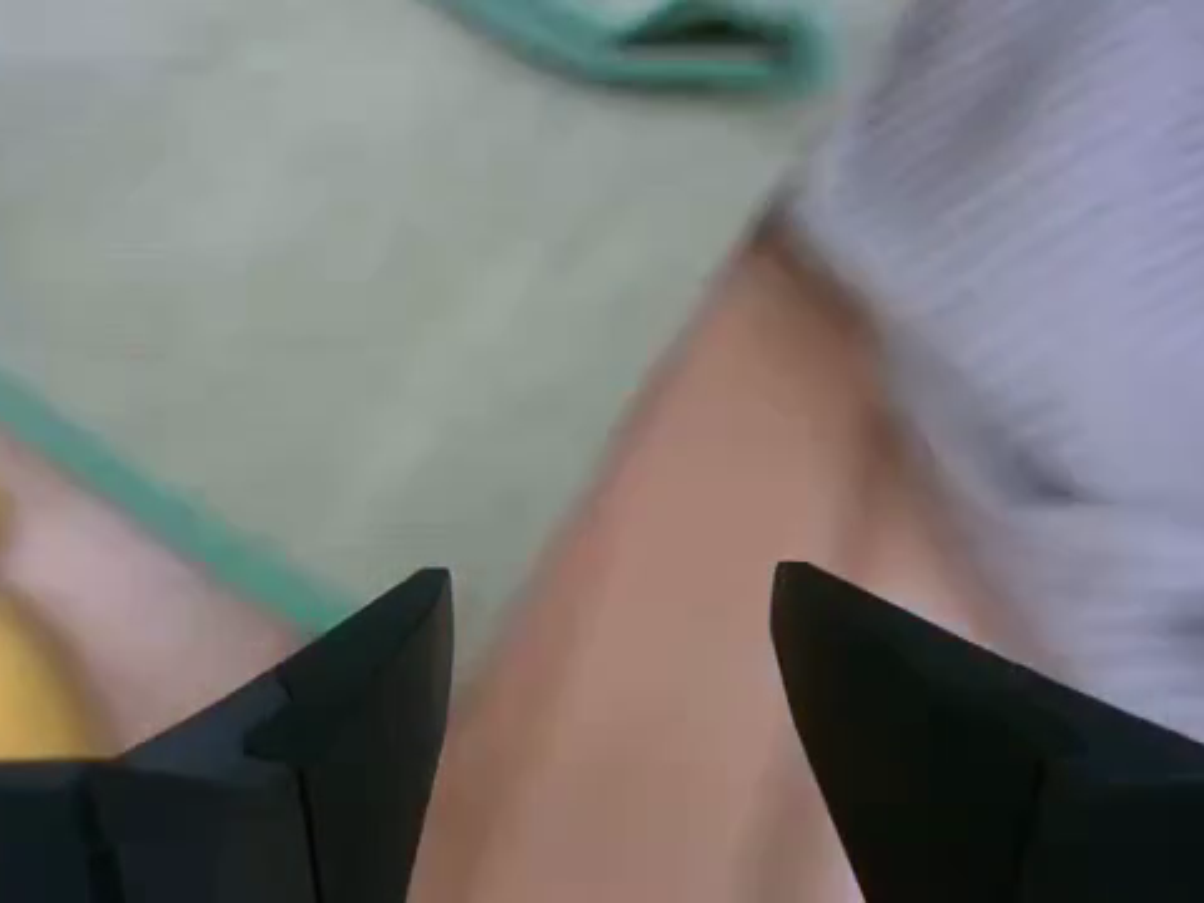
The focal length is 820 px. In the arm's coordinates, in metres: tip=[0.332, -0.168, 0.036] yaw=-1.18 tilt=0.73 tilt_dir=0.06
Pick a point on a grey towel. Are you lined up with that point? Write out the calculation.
Grey towel: at (1032, 211)
Spot straight below the gripper: (526, 639)
Offset right in the image ~ 0.129 m
Offset up in the image ~ 0.108 m
Image right, in the arm's axes = (cos(yaw), sin(yaw)) = (cos(-1.18), sin(-1.18)) = (0.381, -0.925)
Image up, in the arm's axes = (-sin(yaw), cos(yaw)) = (0.925, 0.381)
Move = offset right * image right + offset up * image up = 0.129 * (0.381, -0.925) + 0.108 * (0.925, 0.381) = (0.149, -0.078) m
New position = tip + move = (0.332, -0.168) + (0.149, -0.078) = (0.481, -0.246) m
Length of the move = sqrt(0.149**2 + (-0.078)**2) = 0.168 m
Lined up (within 0.02 m)? 0.168 >= 0.02, so no
